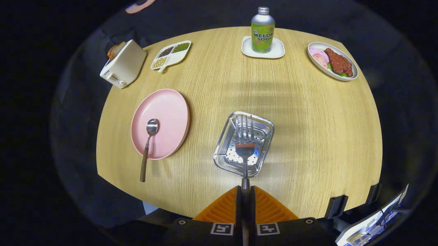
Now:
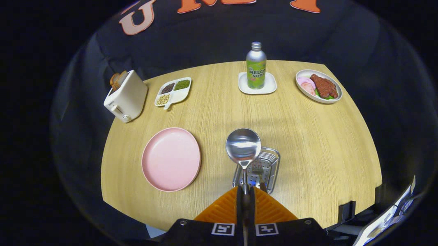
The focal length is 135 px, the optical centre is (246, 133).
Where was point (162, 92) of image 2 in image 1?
[159, 56]
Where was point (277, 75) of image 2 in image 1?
[287, 42]
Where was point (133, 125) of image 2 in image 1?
[128, 90]
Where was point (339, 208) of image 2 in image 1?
[330, 201]
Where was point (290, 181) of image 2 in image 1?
[284, 159]
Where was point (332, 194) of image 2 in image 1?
[327, 183]
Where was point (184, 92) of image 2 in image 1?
[182, 54]
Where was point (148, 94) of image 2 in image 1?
[147, 59]
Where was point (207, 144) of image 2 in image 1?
[198, 107]
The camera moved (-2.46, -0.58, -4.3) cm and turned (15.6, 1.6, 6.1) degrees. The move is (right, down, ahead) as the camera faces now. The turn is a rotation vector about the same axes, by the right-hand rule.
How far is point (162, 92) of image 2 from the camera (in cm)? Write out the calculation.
In image 1: (159, 56)
Lens distortion: too large to triangulate
Estimated depth: about 47.8 cm
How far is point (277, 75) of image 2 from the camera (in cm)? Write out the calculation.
In image 1: (287, 42)
Lens distortion: too large to triangulate
Estimated depth: about 48.4 cm
